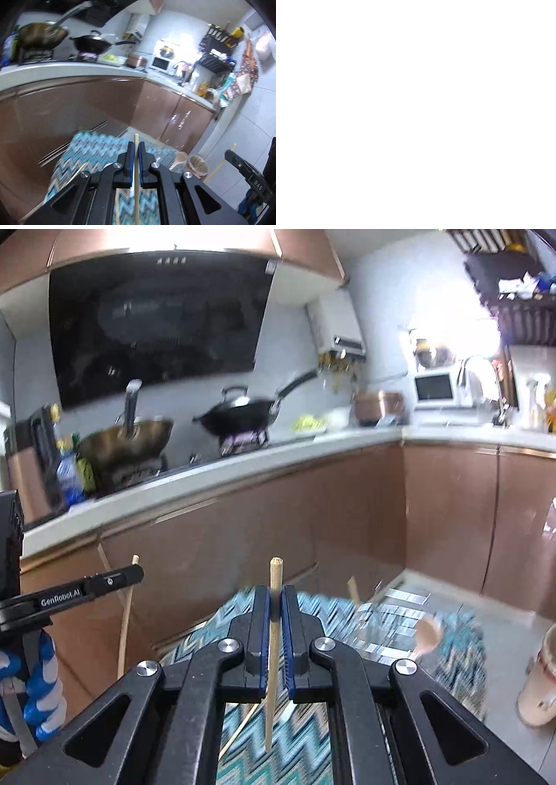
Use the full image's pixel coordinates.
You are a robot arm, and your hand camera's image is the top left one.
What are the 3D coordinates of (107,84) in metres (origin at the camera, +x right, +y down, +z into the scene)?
(-0.169, -0.184, 0.568)

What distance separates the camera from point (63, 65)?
0.869ft

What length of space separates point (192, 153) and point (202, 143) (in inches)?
8.12

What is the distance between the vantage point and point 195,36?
115.3 cm

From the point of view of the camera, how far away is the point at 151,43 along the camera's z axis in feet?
4.80

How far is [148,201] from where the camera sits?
300mm

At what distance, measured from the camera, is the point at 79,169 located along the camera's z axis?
331 mm

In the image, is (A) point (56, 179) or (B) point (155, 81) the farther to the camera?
(B) point (155, 81)

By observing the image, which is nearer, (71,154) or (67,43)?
(71,154)

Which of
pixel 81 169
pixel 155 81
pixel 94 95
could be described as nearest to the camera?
pixel 81 169

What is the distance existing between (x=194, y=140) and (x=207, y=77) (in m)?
1.00

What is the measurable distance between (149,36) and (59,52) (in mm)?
1443

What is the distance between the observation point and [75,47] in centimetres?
54.9

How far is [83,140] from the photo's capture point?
1.545 feet

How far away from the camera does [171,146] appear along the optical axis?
4.310ft

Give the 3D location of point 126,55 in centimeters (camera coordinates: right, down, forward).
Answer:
(-16.3, -97.5, 150.0)

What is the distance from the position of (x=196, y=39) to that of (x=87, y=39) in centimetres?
163.5

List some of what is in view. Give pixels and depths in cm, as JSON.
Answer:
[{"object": "wooden chopstick", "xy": [137, 181], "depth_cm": 10.7}, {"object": "zigzag mat", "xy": [90, 152], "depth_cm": 42.6}]
